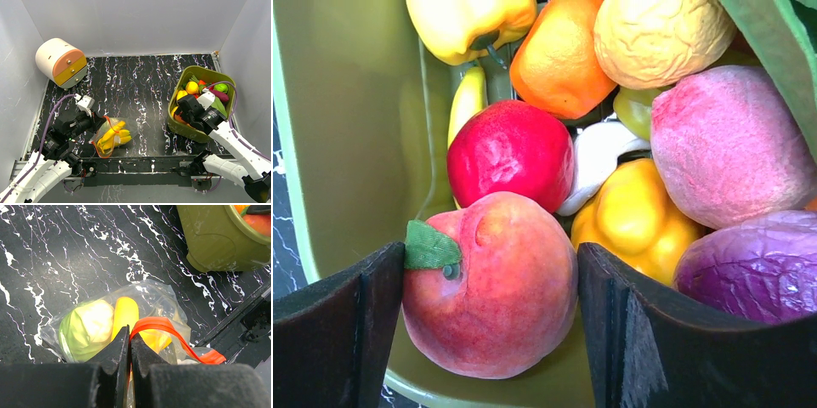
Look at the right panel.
check: width of the peach seen at x=492, y=311 < 3 inches?
A. Yes
B. No
Answer: A.
What distance separates the peach seen at x=492, y=311 from the camera?
A. 3.0 inches
B. 4.6 inches
Answer: B.
